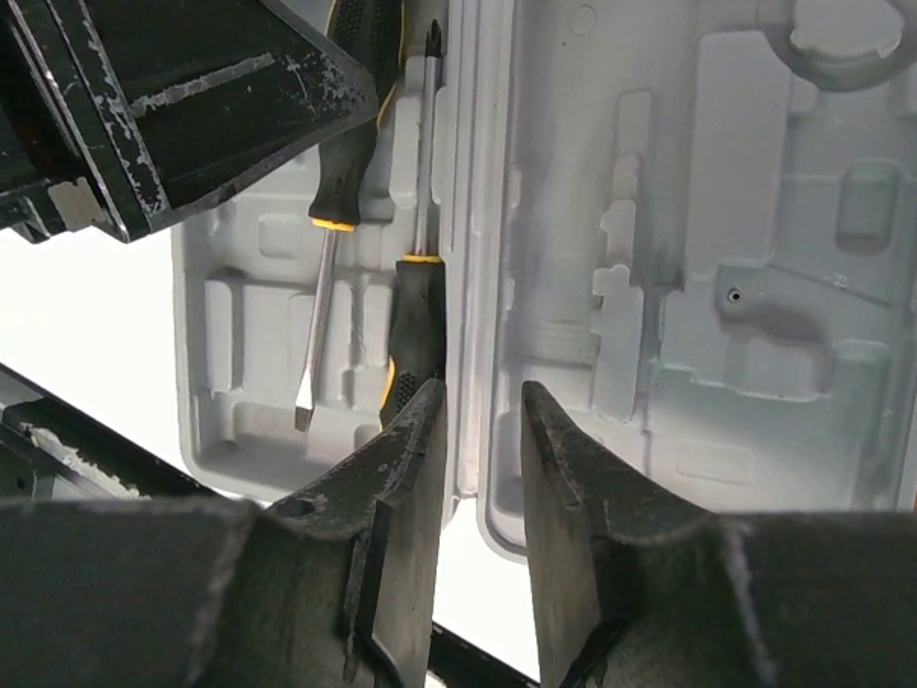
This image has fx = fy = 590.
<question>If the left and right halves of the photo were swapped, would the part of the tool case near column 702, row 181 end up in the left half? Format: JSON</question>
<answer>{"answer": "yes"}</answer>
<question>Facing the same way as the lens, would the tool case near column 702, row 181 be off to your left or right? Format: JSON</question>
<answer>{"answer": "right"}</answer>
